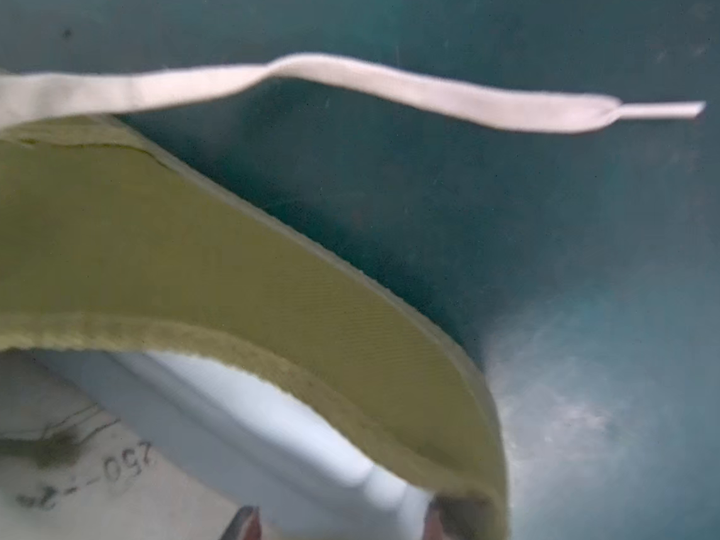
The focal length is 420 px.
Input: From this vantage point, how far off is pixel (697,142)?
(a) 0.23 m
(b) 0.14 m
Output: b
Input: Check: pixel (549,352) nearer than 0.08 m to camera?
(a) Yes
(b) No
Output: b
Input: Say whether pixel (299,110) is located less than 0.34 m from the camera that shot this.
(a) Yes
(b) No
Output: a
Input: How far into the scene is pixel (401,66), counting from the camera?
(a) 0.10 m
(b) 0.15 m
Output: b
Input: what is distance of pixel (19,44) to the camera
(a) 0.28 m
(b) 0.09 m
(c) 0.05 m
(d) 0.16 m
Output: d
